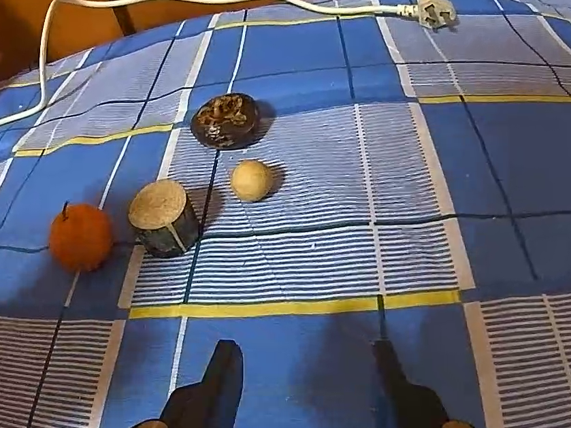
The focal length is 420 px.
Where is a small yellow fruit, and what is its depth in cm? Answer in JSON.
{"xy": [250, 180], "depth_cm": 22.6}
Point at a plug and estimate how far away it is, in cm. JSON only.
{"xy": [435, 11], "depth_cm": 32.8}
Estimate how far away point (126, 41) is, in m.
0.417
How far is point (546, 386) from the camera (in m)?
0.145
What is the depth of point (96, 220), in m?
0.209
